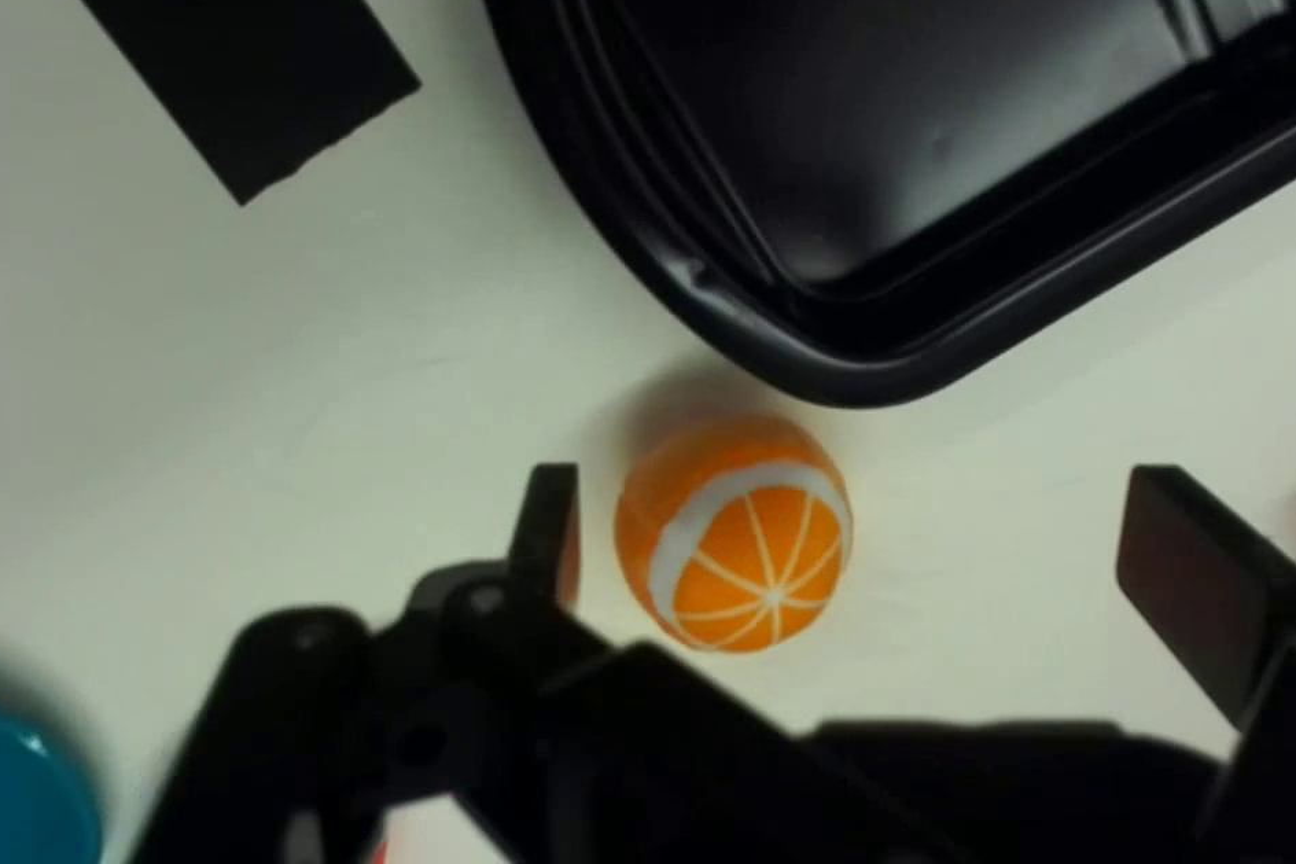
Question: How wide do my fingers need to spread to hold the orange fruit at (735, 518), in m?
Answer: 0.05 meters

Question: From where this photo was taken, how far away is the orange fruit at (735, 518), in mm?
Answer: 213 millimeters

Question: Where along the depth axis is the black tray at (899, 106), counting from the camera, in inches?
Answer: 9 inches

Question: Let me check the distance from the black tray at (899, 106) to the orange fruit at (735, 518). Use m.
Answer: 0.10 meters

